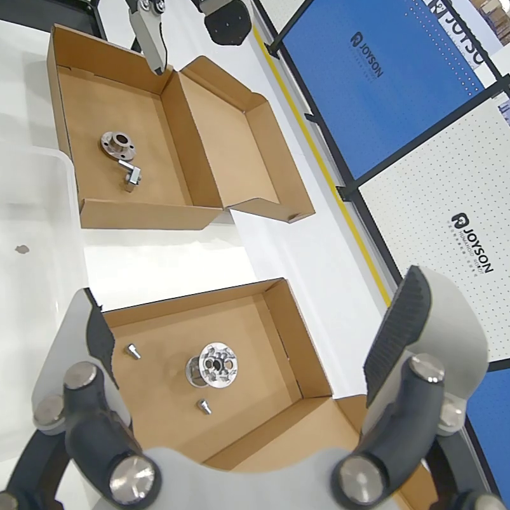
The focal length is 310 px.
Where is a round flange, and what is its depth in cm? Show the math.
Position in the image: (115, 144)
Edge pixels: (101, 146), (134, 146)
Span in pixels = 134 - 101 = 33 px
True span ≈ 4.8 cm
Distance from the camera = focal length × true span / span in pixels = 310 × 4.8 / 33 = 45.1 cm
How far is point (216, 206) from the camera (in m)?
0.503
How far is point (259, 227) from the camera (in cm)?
155.3
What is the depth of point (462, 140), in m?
1.739
